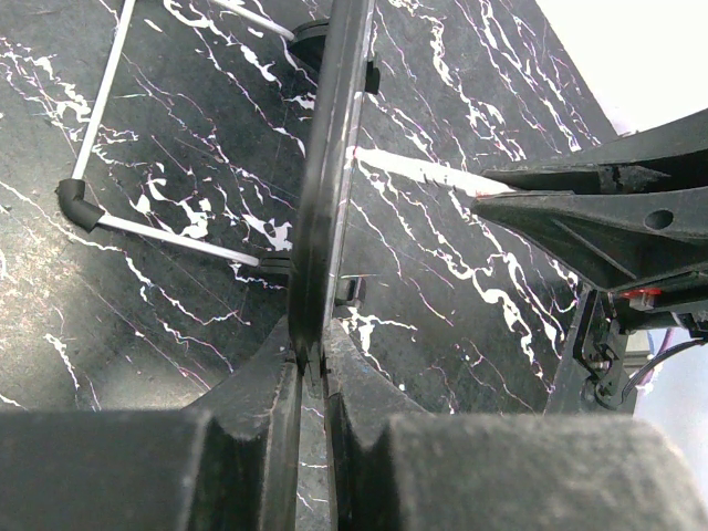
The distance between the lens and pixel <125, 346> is 21.9 centimetres.
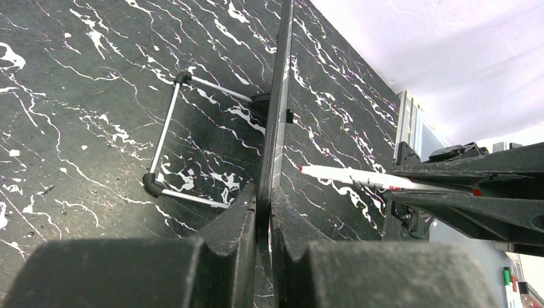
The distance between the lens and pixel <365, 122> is 56.3 centimetres.
